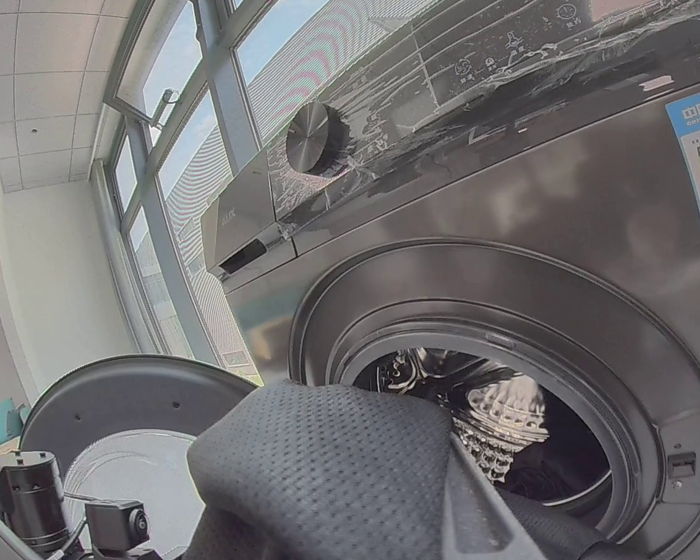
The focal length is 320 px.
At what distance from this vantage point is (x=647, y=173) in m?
0.12

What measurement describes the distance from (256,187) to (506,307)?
0.878ft

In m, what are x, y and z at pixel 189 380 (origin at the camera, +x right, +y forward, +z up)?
(-0.186, 0.352, -0.114)

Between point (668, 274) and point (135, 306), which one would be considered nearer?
point (668, 274)

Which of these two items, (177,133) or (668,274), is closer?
(668,274)

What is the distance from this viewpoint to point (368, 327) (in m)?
0.30

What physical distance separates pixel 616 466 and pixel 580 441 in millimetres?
261

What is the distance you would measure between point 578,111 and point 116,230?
4076 millimetres

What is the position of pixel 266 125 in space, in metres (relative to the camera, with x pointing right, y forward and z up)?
(-0.424, 1.461, 0.737)

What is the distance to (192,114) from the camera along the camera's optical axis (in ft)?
6.16

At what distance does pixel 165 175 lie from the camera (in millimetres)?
2365

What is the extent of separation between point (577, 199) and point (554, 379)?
0.12m

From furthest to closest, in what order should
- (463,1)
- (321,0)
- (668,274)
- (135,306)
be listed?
(135,306) → (321,0) → (463,1) → (668,274)

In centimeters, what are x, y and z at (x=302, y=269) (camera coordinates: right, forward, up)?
(-4.7, 31.8, 1.0)

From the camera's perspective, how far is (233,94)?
57.72 inches

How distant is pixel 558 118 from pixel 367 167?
132 mm

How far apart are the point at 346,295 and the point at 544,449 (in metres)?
0.36

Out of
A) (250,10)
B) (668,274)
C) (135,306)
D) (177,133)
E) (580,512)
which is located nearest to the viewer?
(668,274)

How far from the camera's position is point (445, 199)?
0.20 m

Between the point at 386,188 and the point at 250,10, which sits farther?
the point at 250,10

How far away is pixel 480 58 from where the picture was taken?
15.0cm

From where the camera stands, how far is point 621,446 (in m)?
0.16

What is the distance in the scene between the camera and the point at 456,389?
2.010 ft
